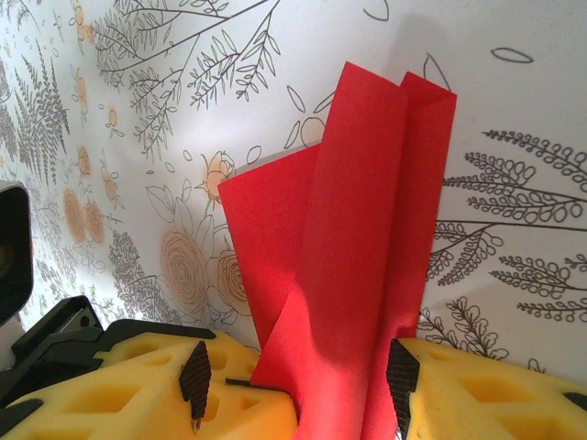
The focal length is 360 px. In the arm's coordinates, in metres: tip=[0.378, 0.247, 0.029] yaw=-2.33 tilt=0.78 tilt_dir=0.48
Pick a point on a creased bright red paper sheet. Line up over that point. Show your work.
Creased bright red paper sheet: at (315, 256)
Where the gripper would land: (318, 345)
Error right in the picture ~ -0.001 m
Error up in the picture ~ 0.025 m
Picture right, in the arm's axes = (cos(yaw), sin(yaw)) = (cos(-2.33), sin(-2.33)) = (-0.688, -0.725)
Picture up, in the arm's axes = (-sin(yaw), cos(yaw)) = (0.725, -0.688)
Move = error right * picture right + error up * picture up = -0.001 * (-0.688, -0.725) + 0.025 * (0.725, -0.688) = (0.019, -0.016) m
Target = tip + move = (0.378, 0.247) + (0.019, -0.016) = (0.397, 0.231) m
Distance to move = sqrt(0.019**2 + (-0.016)**2) = 0.025 m
Already lined up (within 0.02 m)? 0.025 >= 0.02, so no
